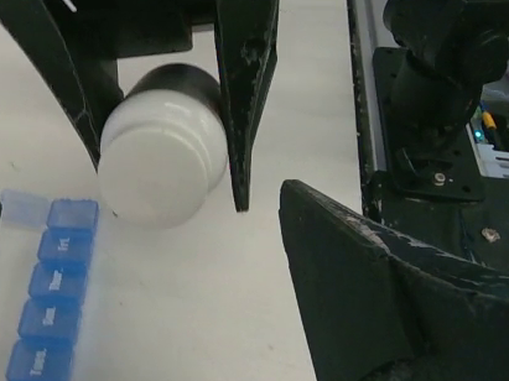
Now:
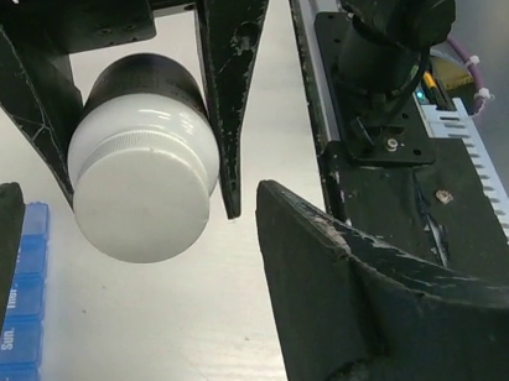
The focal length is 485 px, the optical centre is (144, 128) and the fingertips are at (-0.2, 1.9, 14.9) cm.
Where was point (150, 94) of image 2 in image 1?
[172, 91]
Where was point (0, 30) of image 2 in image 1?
[56, 29]
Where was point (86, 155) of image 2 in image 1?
[112, 135]
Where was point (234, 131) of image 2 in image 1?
[242, 131]
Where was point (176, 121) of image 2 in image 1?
[189, 115]
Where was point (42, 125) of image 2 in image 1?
[83, 110]
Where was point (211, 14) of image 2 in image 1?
[223, 27]
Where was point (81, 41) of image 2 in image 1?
[126, 47]
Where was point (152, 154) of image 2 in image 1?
[164, 136]
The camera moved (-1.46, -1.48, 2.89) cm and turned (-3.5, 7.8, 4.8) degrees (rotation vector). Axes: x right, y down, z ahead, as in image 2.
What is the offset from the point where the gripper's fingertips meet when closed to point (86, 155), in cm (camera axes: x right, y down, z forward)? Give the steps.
In image 1: (112, 135)
Lens distortion: small
With the camera's turn undone = (112, 135) rotated by (3.5, -7.8, -4.8) degrees = (44, 111)
Disparity in y = 111 - 155 = -44 px
Pixels from centre = 111 - 128 = -17 px
Depth = (focal length * move down - pixels from centre * move ahead) / disparity = (485 * (-1.48) - (-17) * 2.89) / (-44) = (-717.8 - (-49.13)) / (-44) = -668.67 / (-44) = 15.2 cm
Right of the camera = (x - centre x) * depth / focal length = (86 - 144) * 15.2 / 485 = -1.8 cm
Down from the camera = (y - centre y) * depth / focal length = (155 - 128) * 15.2 / 485 = 0.8 cm
Offset = (right, down, depth) - fingertips = (-1.8, 0.8, 15.2) - (-0.2, 1.9, 14.9) = (-1.6, -1.1, 0.3) cm
Between the fingers? maybe
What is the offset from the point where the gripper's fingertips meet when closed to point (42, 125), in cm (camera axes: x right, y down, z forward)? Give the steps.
In image 1: (83, 110)
Lens distortion: small
With the camera's turn undone = (83, 110) rotated by (3.5, -7.8, -4.8) degrees = (11, 87)
Disparity in y = 87 - 125 = -38 px
Pixels from centre = 87 - 128 = -41 px
Depth = (focal length * move down - pixels from centre * move ahead) / disparity = (485 * (-1.48) - (-41) * 2.89) / (-38) = (-717.8 - (-118.49)) / (-38) = -599.31 / (-38) = 15.8 cm
Right of the camera = (x - centre x) * depth / focal length = (42 - 144) * 15.8 / 485 = -3.3 cm
Down from the camera = (y - centre y) * depth / focal length = (125 - 128) * 15.8 / 485 = -0.1 cm
Offset = (right, down, depth) - fingertips = (-3.3, -0.1, 15.8) - (-0.2, 1.9, 14.9) = (-3.1, -2.0, 0.9) cm
Between the fingers? no
